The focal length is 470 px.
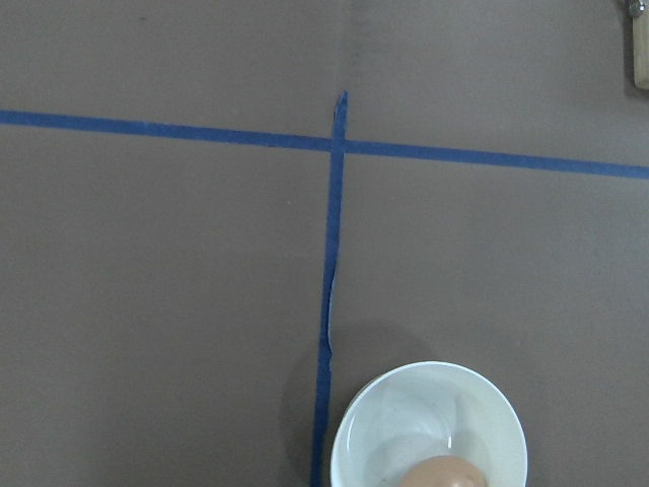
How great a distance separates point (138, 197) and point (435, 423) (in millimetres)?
254

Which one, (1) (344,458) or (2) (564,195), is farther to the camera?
(2) (564,195)

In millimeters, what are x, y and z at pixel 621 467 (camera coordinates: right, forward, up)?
(218, 344, -162)

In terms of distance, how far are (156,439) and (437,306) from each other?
0.209 metres

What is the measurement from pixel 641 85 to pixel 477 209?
0.175 m

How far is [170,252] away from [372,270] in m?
0.139

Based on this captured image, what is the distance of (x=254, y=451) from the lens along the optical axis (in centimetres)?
31.1

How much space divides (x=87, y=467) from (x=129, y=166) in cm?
19.5

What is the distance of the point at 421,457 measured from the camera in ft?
1.051

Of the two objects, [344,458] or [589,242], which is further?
[589,242]

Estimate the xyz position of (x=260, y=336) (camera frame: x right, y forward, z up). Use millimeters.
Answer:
(-44, 319, -61)

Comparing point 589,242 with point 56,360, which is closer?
point 56,360

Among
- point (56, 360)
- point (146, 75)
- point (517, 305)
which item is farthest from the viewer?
point (517, 305)

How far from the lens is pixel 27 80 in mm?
313

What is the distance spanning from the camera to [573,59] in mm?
371

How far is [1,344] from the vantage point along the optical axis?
0.974ft

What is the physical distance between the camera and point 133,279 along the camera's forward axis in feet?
1.021

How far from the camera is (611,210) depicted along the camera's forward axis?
1.192 ft

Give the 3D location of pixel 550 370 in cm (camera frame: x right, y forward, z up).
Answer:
(16.5, 34.5, -9.1)

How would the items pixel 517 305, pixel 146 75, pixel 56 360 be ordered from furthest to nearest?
pixel 517 305
pixel 146 75
pixel 56 360

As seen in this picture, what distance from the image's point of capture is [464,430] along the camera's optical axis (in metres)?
0.324

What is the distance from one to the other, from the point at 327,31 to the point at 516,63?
0.149 meters

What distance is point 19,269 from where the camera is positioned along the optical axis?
0.302 m
